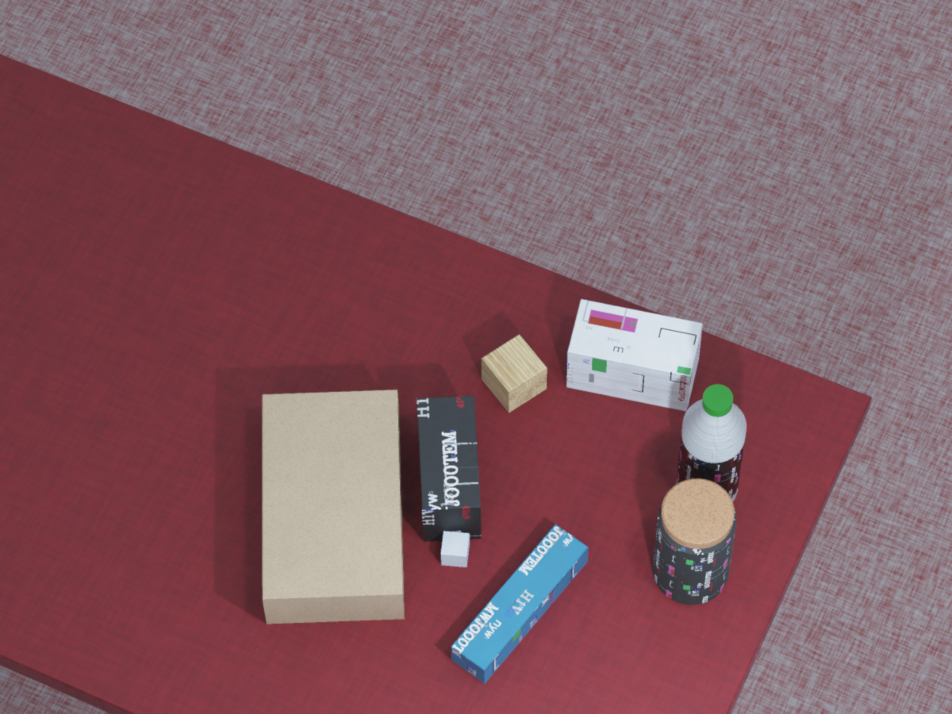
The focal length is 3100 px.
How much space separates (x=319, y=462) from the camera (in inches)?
125.73

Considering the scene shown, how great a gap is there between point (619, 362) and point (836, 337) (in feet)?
3.903

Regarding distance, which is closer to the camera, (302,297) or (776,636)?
(302,297)

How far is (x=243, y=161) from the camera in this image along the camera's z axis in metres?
3.445

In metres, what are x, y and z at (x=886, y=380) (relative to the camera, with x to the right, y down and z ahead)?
(0.574, 0.033, 4.329)

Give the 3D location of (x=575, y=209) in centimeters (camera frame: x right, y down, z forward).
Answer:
(14.4, -21.4, 446.9)

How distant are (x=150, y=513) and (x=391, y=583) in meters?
0.286

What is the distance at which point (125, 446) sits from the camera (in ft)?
10.750

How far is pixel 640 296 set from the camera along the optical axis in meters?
4.398

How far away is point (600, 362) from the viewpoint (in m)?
3.237

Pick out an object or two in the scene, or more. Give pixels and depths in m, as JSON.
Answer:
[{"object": "block", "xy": [514, 373], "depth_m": 3.257}]

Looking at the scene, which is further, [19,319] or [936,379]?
[936,379]

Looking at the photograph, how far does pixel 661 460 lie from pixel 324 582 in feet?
1.283

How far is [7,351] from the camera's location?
3.333 m

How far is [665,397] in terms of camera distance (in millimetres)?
3271

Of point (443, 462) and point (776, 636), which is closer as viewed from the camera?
point (443, 462)

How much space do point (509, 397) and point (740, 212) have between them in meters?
1.276

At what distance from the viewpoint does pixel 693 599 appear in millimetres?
3163
